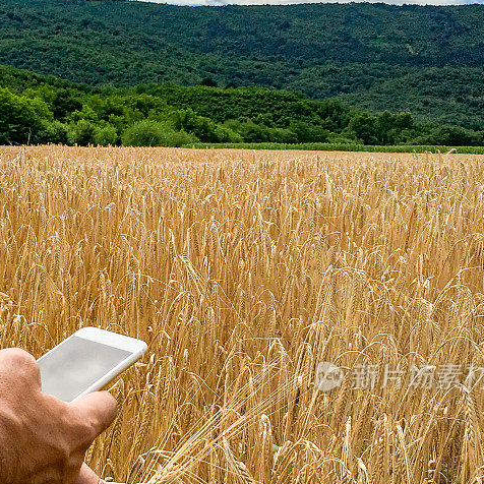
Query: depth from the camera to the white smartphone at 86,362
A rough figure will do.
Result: 80 cm
